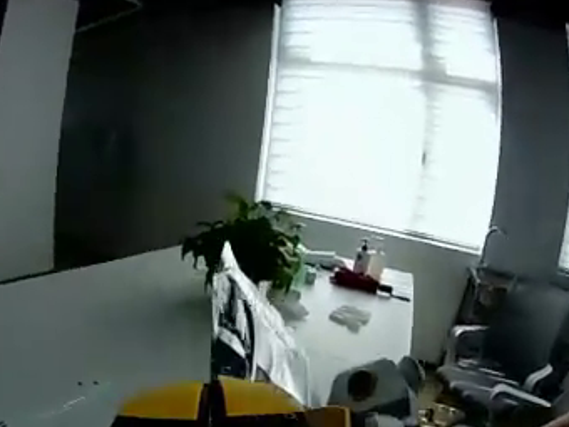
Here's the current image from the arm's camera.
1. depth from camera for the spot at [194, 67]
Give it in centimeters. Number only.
277.0
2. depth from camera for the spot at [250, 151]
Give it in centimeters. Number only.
269.9
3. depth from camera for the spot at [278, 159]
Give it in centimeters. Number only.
271.5
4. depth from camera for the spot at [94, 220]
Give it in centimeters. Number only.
325.2
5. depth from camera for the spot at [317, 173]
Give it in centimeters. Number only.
262.4
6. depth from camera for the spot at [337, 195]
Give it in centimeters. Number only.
258.9
